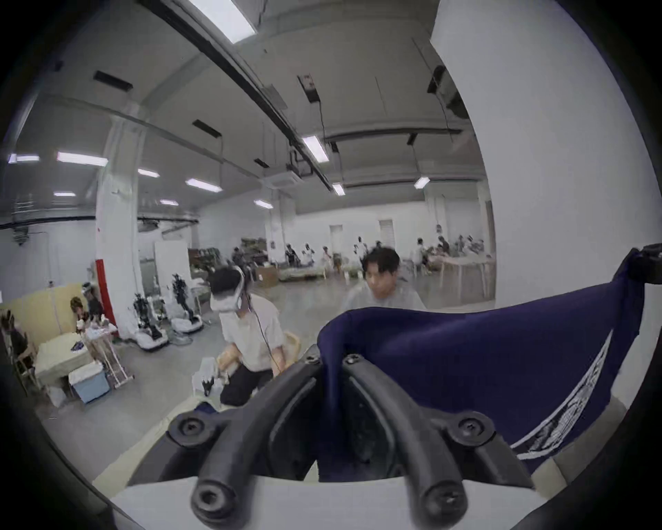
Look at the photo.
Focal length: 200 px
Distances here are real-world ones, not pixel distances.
Going straight from the spot at <180, 314> to the spot at <299, 167> covers four hundred ninety-one centimetres.
From where the picture was taken, the spot at <272, 137> is about five hundred twenty centimetres away.
Between the spot at <402, 221> and the spot at <299, 167>, the nearer to the camera turns out to be the spot at <299, 167>.
The spot at <180, 314> appears at a camera distance of three hundred thirteen centimetres.
From the look of it, the spot at <242, 241> is eight hundred four centimetres from the camera.
Measured from the camera, the farther of the spot at <301, 308> and the spot at <181, 354> is the spot at <301, 308>.
